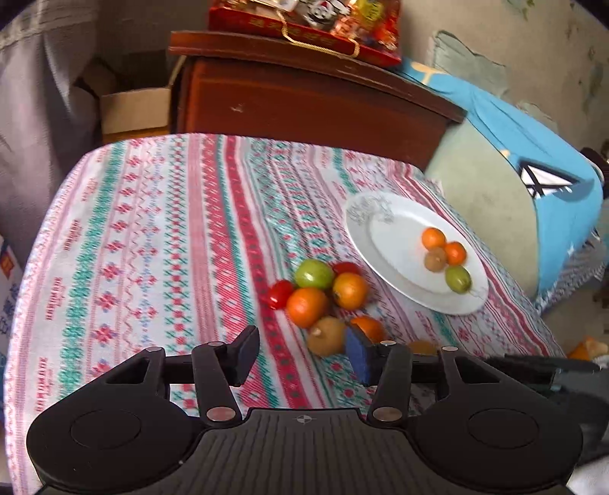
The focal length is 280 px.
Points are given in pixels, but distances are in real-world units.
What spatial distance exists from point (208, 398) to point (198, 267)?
0.560ft

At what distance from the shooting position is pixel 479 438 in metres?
0.045

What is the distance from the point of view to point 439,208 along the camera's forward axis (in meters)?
0.431

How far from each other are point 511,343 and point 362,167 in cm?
34.0

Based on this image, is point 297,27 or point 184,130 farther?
point 297,27

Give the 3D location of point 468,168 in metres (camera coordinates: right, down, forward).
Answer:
(0.296, -0.172, 0.437)

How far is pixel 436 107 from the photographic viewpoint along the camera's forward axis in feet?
1.282

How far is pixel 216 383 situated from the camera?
0.242 feet

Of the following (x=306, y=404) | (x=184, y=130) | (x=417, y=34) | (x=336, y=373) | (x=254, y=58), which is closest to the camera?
(x=306, y=404)

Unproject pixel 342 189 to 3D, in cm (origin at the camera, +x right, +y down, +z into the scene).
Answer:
(4.9, -9.8, 37.4)

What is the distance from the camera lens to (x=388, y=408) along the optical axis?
0.063 metres

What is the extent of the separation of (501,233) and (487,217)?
0.038 m

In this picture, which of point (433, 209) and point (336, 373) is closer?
point (336, 373)

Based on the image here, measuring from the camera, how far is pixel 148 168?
0.291m

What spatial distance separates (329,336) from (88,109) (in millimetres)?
483

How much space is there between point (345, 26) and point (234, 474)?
62.7cm

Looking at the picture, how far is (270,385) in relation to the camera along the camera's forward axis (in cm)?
17.3

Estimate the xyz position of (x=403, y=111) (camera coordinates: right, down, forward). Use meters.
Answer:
(0.157, -0.244, 0.394)

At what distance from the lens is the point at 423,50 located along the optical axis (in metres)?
0.545

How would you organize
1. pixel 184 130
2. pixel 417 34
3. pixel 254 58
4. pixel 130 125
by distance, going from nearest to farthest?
pixel 254 58
pixel 184 130
pixel 130 125
pixel 417 34

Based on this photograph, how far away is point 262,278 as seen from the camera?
229 mm

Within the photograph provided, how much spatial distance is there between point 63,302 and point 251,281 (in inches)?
6.17

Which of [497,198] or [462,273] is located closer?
[462,273]
